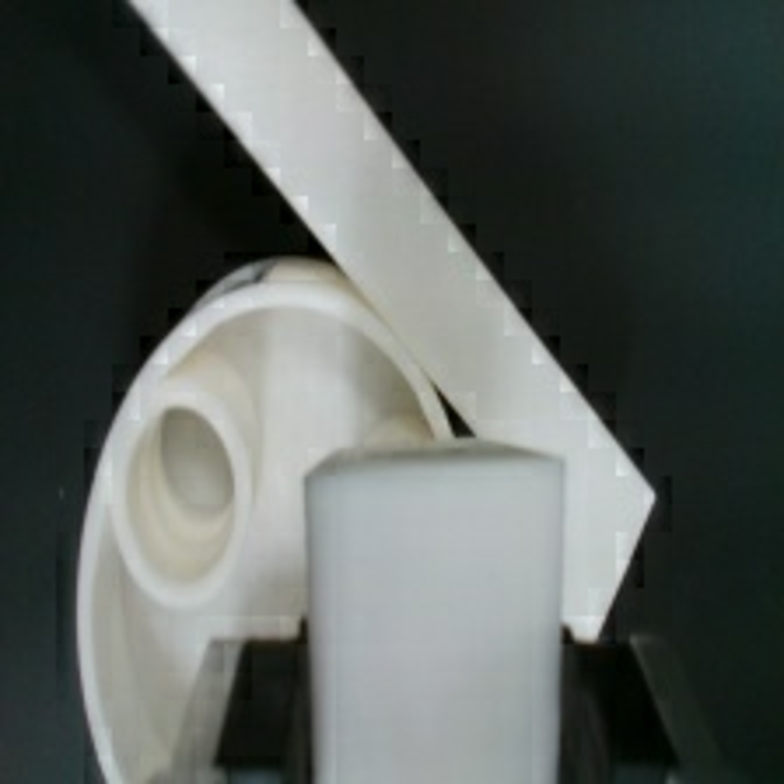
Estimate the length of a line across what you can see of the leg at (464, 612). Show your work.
Physical span ≈ 3.5 cm
Edge pixels: (309, 612), (558, 612)
Apparent span = 558 - 309 = 249 px
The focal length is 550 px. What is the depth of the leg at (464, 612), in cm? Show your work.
Distance from the camera = focal length × physical span / apparent span = 550 × 3.5 / 249 = 7.7 cm
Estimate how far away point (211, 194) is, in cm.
15.3
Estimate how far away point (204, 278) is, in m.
0.156
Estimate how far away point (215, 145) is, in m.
0.151
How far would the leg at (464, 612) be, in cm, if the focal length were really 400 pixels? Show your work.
Distance from the camera = focal length × physical span / apparent span = 400 × 3.5 / 249 = 5.6 cm
